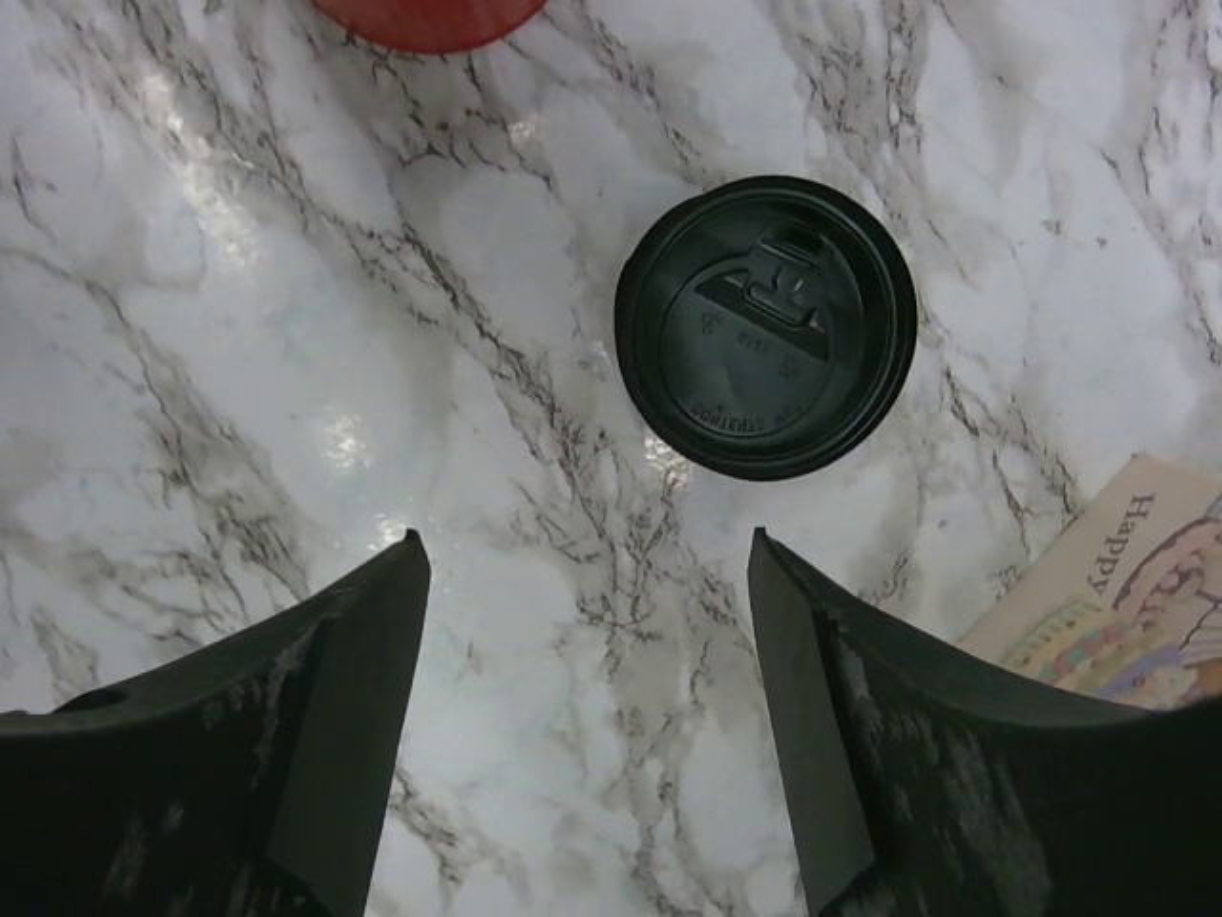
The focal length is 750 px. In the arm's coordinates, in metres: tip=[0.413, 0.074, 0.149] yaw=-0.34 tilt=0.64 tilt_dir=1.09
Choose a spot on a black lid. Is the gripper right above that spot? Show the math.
Black lid: at (766, 300)
Where the gripper would land: (561, 430)
Offset right in the image ≈ 0.065 m
Offset up in the image ≈ 0.047 m
Image right, in the arm's axes = (cos(yaw), sin(yaw)) = (cos(-0.34), sin(-0.34)) = (0.943, -0.333)
Image up, in the arm's axes = (-sin(yaw), cos(yaw)) = (0.333, 0.943)
Move = offset right × image right + offset up × image up = 0.065 × (0.943, -0.333) + 0.047 × (0.333, 0.943) = (0.077, 0.023) m
Target = tip + move = (0.413, 0.074) + (0.077, 0.023) = (0.490, 0.097) m
Distance to move = √(0.077² + 0.023²) = 0.080 m
Lined up (within 0.02 m)? 0.080 ≥ 0.02, so no
